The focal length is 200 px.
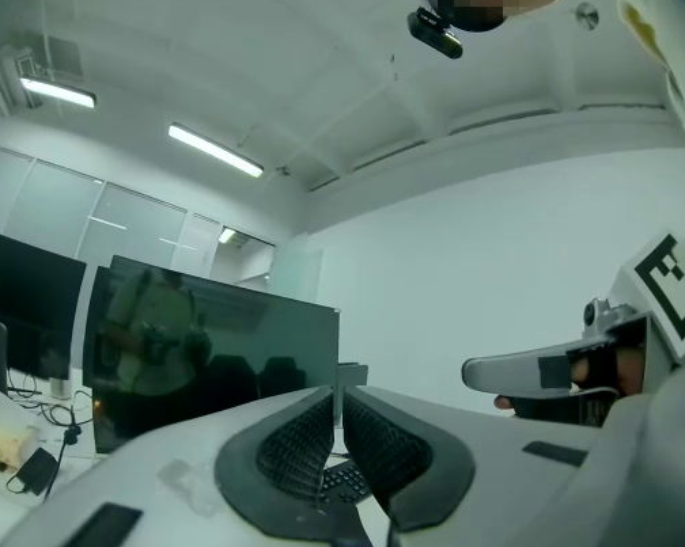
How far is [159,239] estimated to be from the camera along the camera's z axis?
1.923m

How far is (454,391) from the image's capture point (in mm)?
1181

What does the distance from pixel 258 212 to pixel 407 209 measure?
215.3 centimetres

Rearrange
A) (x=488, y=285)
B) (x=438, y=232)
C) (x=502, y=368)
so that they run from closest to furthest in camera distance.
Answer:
1. (x=502, y=368)
2. (x=488, y=285)
3. (x=438, y=232)

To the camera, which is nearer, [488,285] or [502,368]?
[502,368]

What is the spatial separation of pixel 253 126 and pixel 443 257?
2.584 metres

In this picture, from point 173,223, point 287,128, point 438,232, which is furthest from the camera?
point 287,128

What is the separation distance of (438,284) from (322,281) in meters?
1.385

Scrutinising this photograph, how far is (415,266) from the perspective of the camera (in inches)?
68.26

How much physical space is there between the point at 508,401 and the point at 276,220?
3399 mm

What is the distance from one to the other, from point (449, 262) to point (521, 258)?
1.737 ft

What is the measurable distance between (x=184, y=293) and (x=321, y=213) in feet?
10.018

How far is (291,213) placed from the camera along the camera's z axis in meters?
3.371

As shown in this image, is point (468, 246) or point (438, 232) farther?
point (438, 232)

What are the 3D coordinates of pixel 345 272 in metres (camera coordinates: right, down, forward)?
(0.039, -0.016, 2.295)

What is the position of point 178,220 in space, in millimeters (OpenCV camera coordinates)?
(-2028, -693, 2100)

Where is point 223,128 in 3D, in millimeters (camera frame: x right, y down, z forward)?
(-1615, -2057, 2276)

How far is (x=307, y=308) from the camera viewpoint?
1.877 ft

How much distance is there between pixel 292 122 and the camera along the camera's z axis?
230.2 cm

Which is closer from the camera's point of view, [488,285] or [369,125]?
[488,285]

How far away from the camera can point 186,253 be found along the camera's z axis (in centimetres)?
216.0

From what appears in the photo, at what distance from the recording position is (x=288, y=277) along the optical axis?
272.1cm

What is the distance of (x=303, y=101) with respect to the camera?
79.79 inches
